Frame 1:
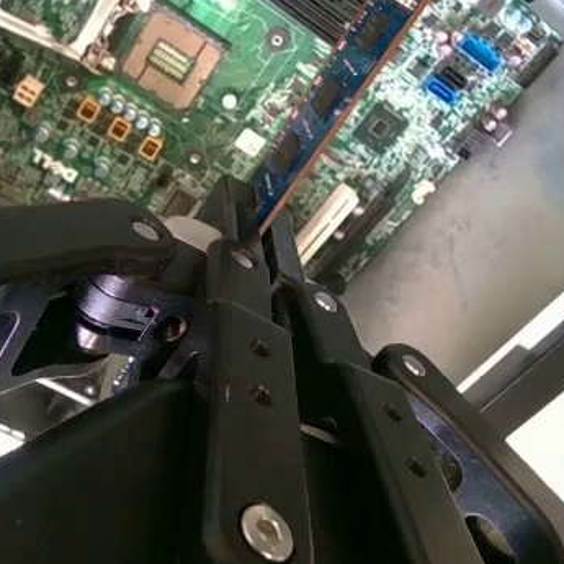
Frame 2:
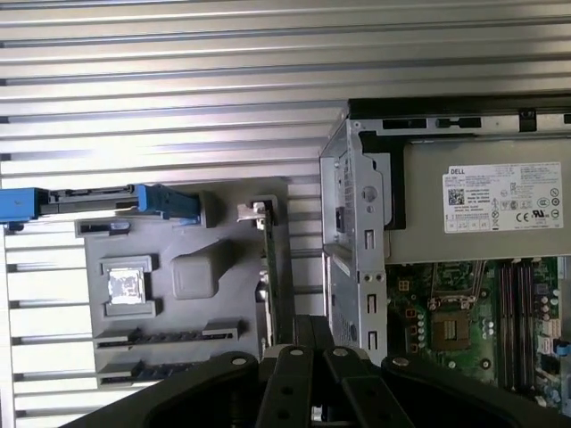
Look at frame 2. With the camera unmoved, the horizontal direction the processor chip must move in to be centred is right.
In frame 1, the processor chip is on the left.
